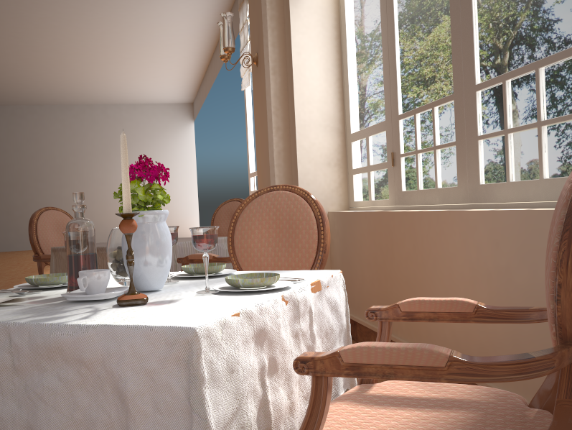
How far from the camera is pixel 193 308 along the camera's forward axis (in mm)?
1131

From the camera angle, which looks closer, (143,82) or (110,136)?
(143,82)

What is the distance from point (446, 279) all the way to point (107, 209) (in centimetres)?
1651

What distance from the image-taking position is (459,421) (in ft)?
3.89

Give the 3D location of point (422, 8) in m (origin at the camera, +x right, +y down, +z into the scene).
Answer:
(0.67, -1.01, 3.13)

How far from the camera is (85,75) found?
14.4 m

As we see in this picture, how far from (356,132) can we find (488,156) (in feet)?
5.38

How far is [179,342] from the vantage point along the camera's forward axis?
3.13 ft

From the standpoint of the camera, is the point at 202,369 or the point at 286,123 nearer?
the point at 202,369

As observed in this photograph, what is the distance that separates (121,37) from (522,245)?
10543 millimetres

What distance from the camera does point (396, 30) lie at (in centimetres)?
345

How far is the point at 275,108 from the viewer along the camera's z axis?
4472 mm

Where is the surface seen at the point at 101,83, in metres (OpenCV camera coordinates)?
(-4.41, -3.13, 15.29)

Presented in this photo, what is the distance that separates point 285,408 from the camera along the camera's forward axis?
1235 millimetres

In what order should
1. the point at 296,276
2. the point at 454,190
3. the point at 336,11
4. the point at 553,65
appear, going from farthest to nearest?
the point at 336,11, the point at 454,190, the point at 553,65, the point at 296,276

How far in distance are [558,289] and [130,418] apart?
68 centimetres

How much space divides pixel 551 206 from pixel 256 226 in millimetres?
1027

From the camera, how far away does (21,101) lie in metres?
17.0

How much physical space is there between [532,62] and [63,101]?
54.9ft

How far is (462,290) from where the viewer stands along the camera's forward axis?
2526 mm

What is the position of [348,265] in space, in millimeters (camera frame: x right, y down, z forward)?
(391, 317, 3976)

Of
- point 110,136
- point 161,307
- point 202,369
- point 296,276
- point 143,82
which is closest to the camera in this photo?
point 202,369

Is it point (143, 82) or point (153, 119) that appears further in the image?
point (153, 119)
